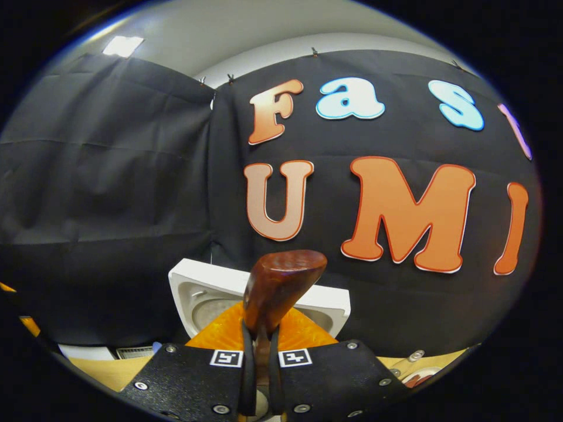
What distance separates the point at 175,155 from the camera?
714 mm
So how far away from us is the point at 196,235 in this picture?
730 mm
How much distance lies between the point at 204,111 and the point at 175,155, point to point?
373 mm
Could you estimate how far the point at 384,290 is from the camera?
406 mm
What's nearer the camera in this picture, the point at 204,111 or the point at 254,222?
the point at 254,222
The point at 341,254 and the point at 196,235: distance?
577 mm
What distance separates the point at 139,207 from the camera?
607 mm
